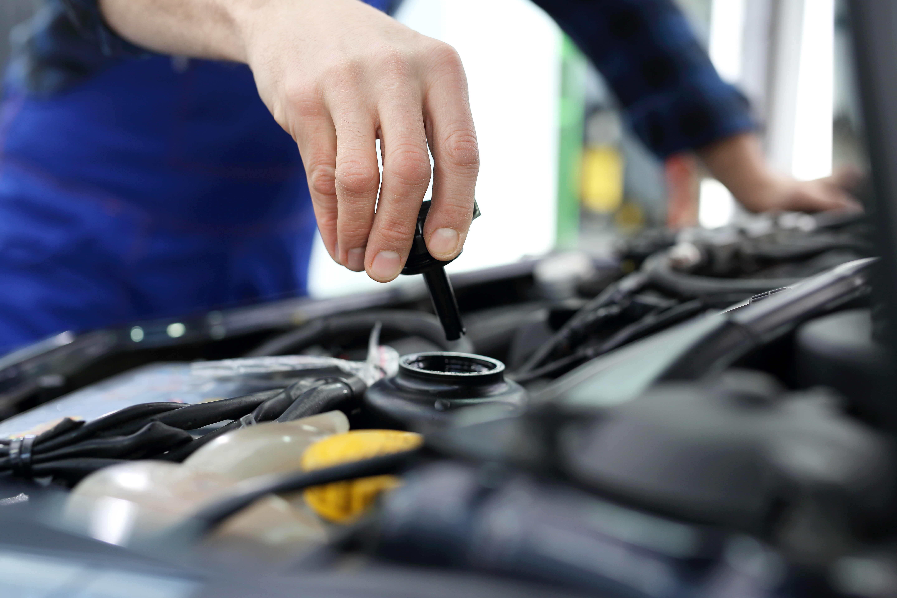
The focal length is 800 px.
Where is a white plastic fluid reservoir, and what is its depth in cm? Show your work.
Position in the image: (207, 484)
Edges: (67, 508), (347, 428)
Size in pixels = sqrt((347 - 67)^2 + (508 - 428)^2) = 291 px
Actual size ≈ 17.1 cm
Distance from the camera = focal length * actual size / size in pixels = 800 * 17.1 / 291 = 47.0 cm
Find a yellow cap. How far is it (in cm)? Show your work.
Position in the image: (348, 452)
Edges: (311, 507), (398, 430)
Size in pixels = sqrt((398 - 311)^2 + (507 - 430)^2) = 116 px
Actual size ≈ 6.7 cm
Distance from the camera = focal length * actual size / size in pixels = 800 * 6.7 / 116 = 46.2 cm
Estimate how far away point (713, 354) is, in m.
0.467
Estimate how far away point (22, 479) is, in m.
0.523
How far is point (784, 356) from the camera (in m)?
0.506
